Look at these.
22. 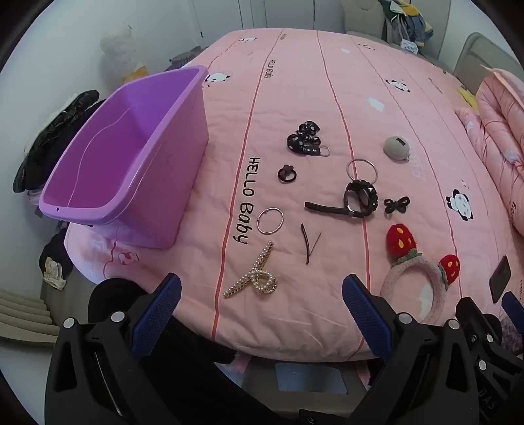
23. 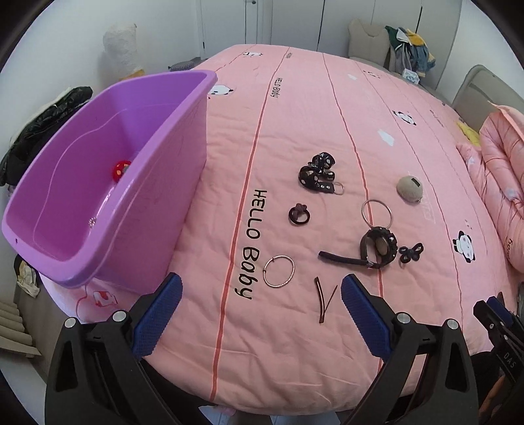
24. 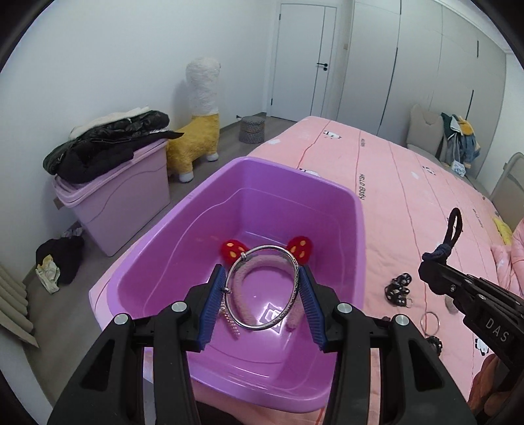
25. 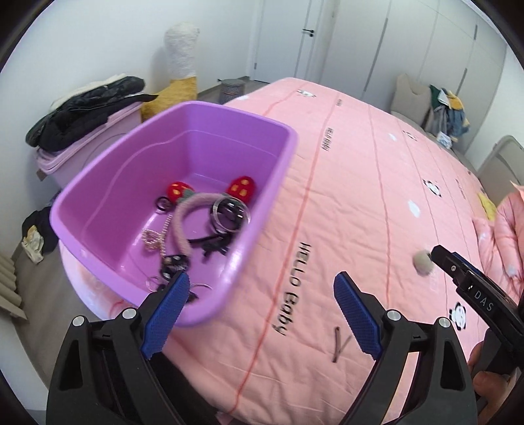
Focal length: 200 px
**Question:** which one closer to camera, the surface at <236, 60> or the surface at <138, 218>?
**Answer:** surface at <138, 218>

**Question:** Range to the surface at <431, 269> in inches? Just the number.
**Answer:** 14.9

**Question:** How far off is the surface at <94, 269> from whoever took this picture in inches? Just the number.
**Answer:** 5.1

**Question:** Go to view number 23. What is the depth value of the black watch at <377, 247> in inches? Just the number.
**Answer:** 12.3

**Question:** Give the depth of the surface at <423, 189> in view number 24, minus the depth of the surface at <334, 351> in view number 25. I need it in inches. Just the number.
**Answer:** 20.6

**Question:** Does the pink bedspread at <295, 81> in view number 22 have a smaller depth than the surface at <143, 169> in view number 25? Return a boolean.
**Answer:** False

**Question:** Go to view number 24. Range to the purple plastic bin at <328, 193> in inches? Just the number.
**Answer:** 14.5

